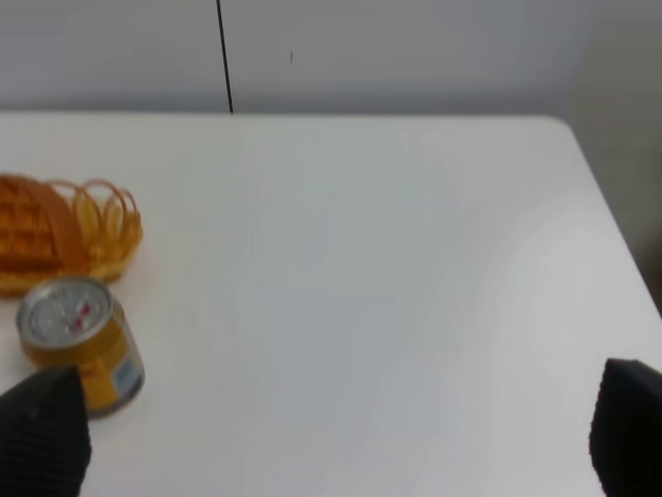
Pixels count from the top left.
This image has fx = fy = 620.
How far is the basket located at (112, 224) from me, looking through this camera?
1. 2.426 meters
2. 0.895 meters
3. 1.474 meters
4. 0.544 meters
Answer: 4.
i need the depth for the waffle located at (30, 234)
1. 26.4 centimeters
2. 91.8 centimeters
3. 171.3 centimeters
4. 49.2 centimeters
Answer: 4.
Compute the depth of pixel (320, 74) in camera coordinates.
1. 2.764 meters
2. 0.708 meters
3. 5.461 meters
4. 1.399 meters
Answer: 2.
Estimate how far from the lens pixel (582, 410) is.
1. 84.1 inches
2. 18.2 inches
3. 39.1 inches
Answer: 2.
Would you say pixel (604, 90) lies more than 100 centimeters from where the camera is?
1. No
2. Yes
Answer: 1.
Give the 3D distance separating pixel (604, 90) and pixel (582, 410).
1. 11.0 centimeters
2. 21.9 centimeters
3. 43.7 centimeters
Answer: 3.
